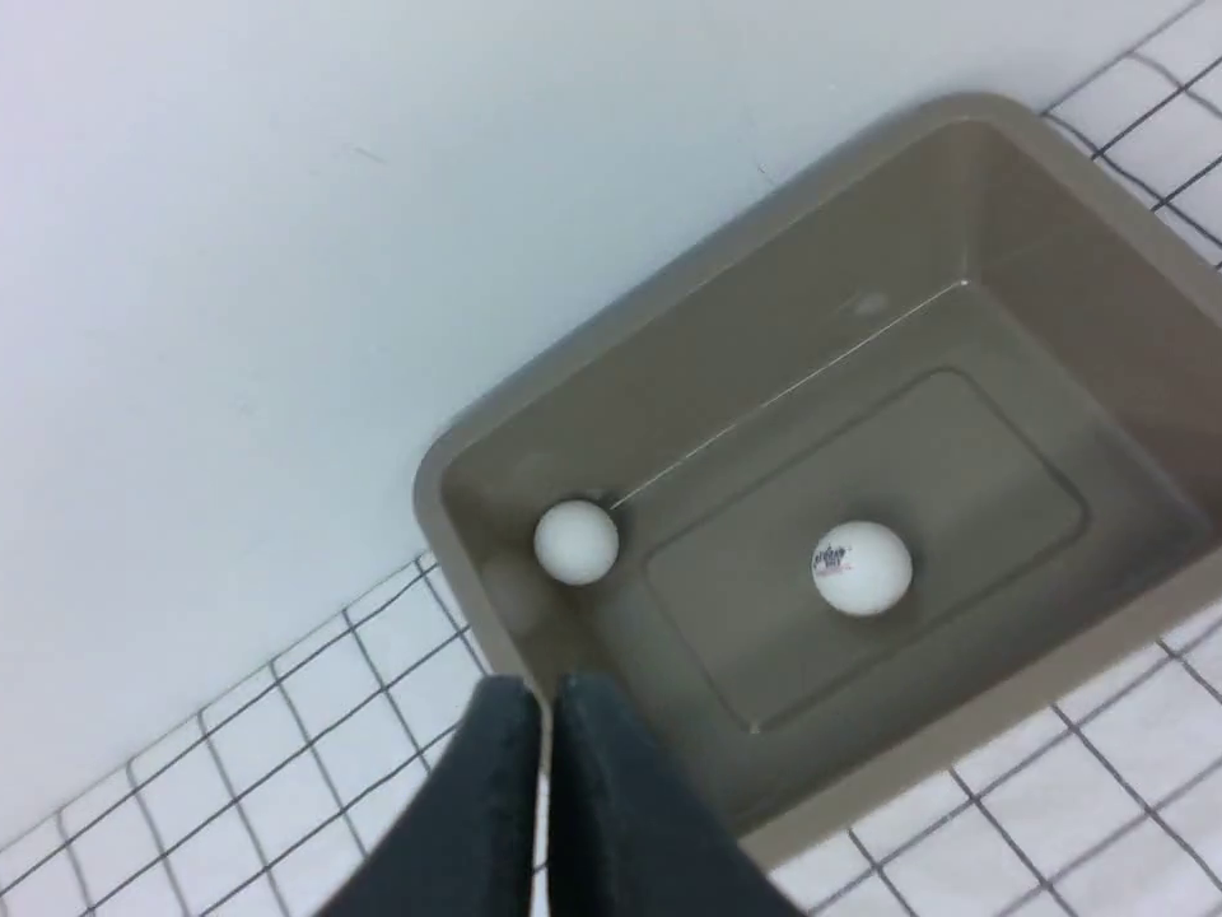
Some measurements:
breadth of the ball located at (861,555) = 4 centimeters
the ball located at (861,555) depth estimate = 47 centimeters
